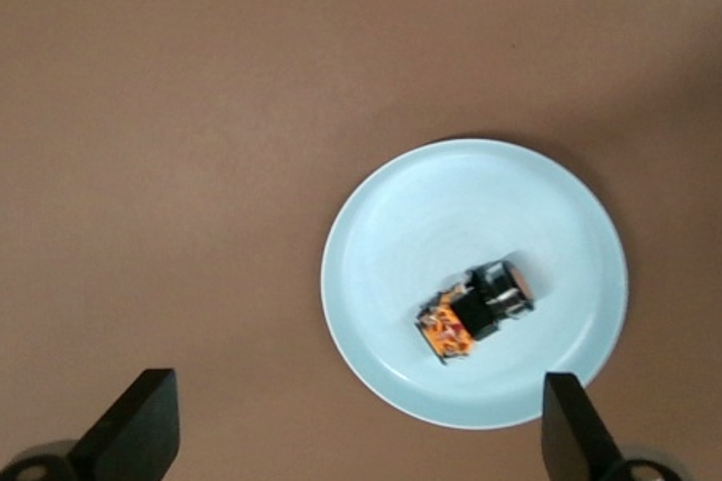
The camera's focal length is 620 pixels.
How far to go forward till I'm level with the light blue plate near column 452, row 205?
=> about 8.8 inches
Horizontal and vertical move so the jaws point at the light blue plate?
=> right 1.7 inches and up 0.9 inches
